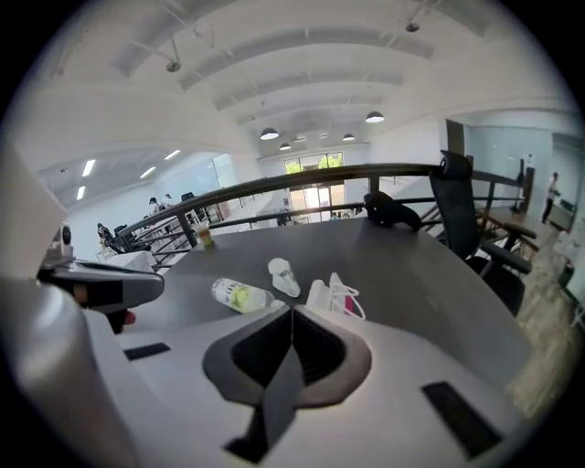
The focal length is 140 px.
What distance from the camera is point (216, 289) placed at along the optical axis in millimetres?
309

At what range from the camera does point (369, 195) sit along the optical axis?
22.72 inches

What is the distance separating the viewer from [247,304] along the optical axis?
0.856 ft

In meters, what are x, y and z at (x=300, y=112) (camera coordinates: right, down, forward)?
(0.240, -4.707, 4.214)

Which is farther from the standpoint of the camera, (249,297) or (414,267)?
(414,267)

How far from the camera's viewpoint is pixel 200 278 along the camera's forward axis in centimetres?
45.2

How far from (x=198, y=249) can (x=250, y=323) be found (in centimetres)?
80.9

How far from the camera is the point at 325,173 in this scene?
2.337 ft

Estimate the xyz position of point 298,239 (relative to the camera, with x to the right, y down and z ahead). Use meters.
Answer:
(0.020, 0.011, 0.604)

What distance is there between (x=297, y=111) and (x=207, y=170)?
4.013 metres

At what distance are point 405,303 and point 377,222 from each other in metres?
0.398

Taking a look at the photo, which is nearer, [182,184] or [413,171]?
[413,171]

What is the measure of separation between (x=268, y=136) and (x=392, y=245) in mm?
4196

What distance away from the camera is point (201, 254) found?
624mm

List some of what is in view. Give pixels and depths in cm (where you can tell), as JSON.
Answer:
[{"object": "black chair", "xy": [457, 211]}, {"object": "black bag", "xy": [390, 211], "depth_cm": 49.1}]

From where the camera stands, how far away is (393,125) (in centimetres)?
346.6

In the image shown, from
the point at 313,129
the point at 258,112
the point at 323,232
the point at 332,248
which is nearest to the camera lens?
the point at 332,248

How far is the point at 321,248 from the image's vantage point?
0.512 metres
